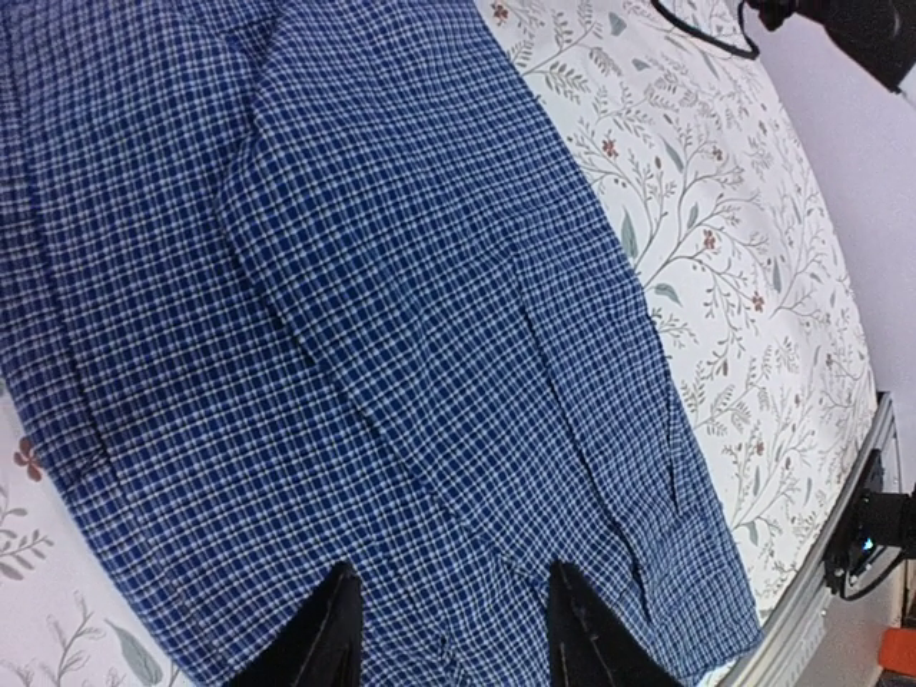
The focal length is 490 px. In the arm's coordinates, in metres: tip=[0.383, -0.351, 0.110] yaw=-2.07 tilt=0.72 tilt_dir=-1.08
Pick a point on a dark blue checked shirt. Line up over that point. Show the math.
Dark blue checked shirt: pixel (325, 318)
Where the gripper would land: (347, 502)
Error right in the image: about -0.011 m
Error up in the image: about 0.069 m
Image right, in the arm's axes = (cos(yaw), sin(yaw)) = (cos(-2.07), sin(-2.07)) = (-0.479, -0.878)
Image up, in the arm's axes = (-sin(yaw), cos(yaw)) = (0.878, -0.479)
Move = error right * image right + error up * image up = -0.011 * (-0.479, -0.878) + 0.069 * (0.878, -0.479) = (0.066, -0.023) m
Target = tip + move = (0.383, -0.351) + (0.066, -0.023) = (0.449, -0.374) m
Distance to move = sqrt(0.066^2 + (-0.023)^2) = 0.070 m
Lined up to begin with (within 0.02 m)? 0.070 >= 0.02, so no
